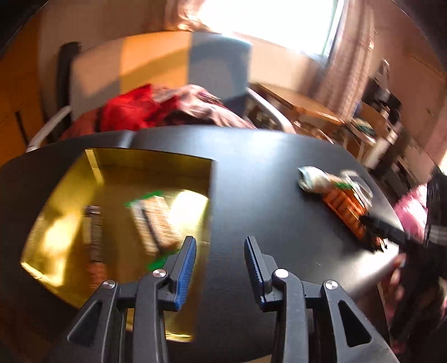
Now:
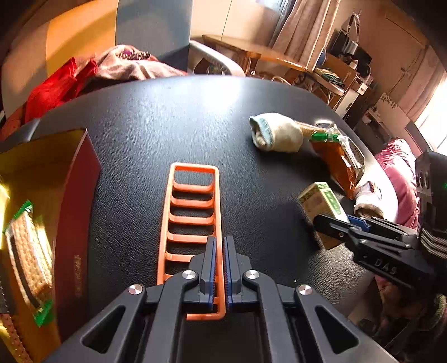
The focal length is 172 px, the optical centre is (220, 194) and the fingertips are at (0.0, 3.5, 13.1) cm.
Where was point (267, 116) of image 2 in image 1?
[308, 169]
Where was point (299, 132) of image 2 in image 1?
[328, 181]
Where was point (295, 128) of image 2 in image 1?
[326, 179]
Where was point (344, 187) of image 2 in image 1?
[350, 227]
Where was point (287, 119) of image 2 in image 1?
[320, 172]
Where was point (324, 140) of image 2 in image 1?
[342, 188]
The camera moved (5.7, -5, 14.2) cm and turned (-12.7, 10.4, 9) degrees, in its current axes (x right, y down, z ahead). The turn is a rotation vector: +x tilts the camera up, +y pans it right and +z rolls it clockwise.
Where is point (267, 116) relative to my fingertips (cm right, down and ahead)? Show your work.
Match in image 1: (308, 169)
Lens distortion: too large to triangulate
Depth ~ 23.1 cm
Right of the camera ~ 7.0 cm
Down from the camera ~ -11.6 cm
From the fingertips = (right, down, depth) - fingertips = (7.0, -11.6, 23.1) - (0.0, 3.5, 13.1) = (7.0, -15.1, 10.0) cm
Between the fingers? no
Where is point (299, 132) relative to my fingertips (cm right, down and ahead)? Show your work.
Match in image 1: (328, 181)
Lens distortion: too large to triangulate
Depth ~ 22.4 cm
Right of the camera ~ 11.8 cm
Down from the camera ~ -9.2 cm
From the fingertips = (right, down, depth) - fingertips = (11.8, -9.2, 22.4) - (0.0, 3.5, 13.1) = (11.8, -12.7, 9.3) cm
Between the fingers? no
